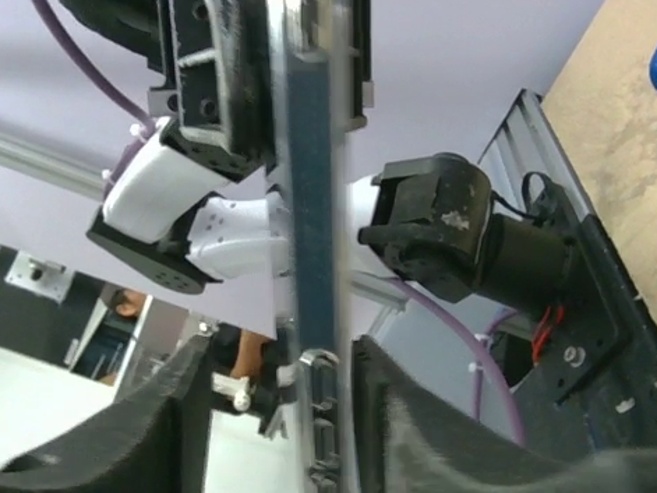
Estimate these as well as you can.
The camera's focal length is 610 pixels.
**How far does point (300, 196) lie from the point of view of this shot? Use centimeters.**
Roughly 10.3 cm.

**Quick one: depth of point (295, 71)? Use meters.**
Roughly 0.098 m.

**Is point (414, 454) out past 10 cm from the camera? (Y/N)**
N.

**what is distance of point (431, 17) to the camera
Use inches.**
Roughly 25.3 in.

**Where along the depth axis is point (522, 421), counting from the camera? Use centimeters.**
Roughly 44.1 cm.

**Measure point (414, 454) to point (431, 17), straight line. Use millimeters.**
Roughly 630 mm.

